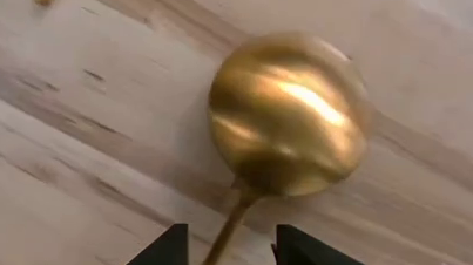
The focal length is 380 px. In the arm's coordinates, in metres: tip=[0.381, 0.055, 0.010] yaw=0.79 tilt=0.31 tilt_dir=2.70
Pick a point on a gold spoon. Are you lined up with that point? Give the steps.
Gold spoon: pixel (289, 100)
Going straight down, the gripper lands at: (238, 221)
Error right in the image ≈ 0.014 m
Error up in the image ≈ 0.040 m
Image right, in the arm's axes = (cos(yaw), sin(yaw)) = (cos(0.79), sin(0.79)) = (0.704, 0.710)
Image up, in the arm's axes = (-sin(yaw), cos(yaw)) = (-0.710, 0.704)
Move = error right · image right + error up · image up = 0.014 · (0.704, 0.710) + 0.040 · (-0.710, 0.704) = (-0.019, 0.038) m
Target = tip + move = (0.381, 0.055) + (-0.019, 0.038) = (0.362, 0.093) m
Length of the move = √((-0.019)² + 0.038²) = 0.042 m
Lined up (within 0.02 m)? 0.042 ≥ 0.02, so no
